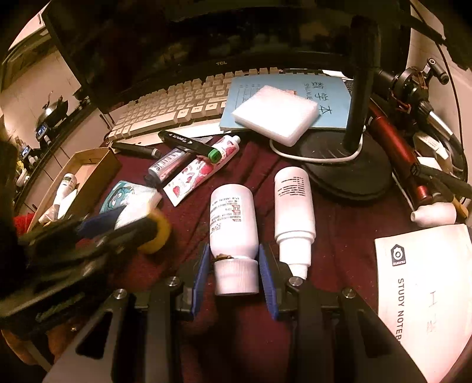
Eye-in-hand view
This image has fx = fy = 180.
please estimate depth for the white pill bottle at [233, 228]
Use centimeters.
11.3 cm

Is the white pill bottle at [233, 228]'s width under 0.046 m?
yes

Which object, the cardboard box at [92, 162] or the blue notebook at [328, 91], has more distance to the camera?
the cardboard box

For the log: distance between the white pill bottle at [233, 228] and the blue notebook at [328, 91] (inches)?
8.8 in

